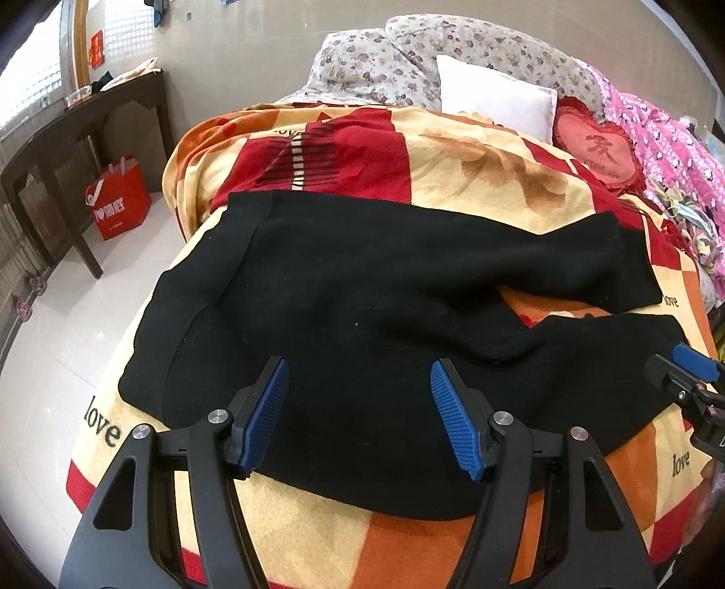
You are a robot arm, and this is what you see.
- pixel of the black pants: (363, 290)
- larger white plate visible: No.
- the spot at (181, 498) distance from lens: 0.106m.
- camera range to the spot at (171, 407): 0.122m.
